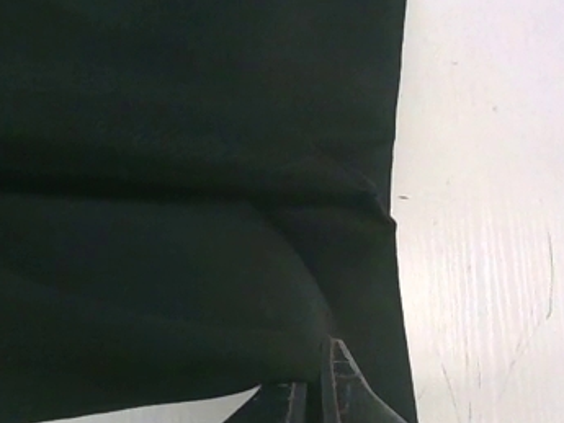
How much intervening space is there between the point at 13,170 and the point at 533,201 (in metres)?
0.268

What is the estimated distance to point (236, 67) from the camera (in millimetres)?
319

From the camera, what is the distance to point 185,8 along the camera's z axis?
31.8cm

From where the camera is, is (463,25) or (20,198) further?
(463,25)

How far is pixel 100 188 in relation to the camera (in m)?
0.288

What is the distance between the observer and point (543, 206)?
35.7cm

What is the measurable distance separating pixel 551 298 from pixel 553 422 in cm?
7.0

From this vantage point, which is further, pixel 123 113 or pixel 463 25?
pixel 463 25

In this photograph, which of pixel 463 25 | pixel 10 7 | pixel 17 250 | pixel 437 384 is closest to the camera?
pixel 17 250

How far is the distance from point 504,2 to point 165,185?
225 mm

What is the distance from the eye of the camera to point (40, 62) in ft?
0.951

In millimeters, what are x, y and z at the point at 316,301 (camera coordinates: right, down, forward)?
(16, 43, 298)

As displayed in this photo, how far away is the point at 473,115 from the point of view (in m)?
0.360

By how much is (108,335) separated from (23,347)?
30 mm

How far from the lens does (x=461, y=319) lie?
0.342m

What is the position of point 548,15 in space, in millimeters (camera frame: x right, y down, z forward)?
(156, -114, 375)

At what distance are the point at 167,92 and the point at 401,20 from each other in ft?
0.455

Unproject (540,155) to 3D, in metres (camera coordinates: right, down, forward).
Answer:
(0.148, -0.032, 0.361)

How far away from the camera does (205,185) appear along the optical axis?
0.295 metres

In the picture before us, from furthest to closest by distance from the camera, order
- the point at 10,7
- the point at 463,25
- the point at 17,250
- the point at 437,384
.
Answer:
the point at 463,25
the point at 437,384
the point at 10,7
the point at 17,250

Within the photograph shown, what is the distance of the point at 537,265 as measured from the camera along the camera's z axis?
1.154 feet

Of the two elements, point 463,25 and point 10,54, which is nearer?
point 10,54

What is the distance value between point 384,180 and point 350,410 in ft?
0.835
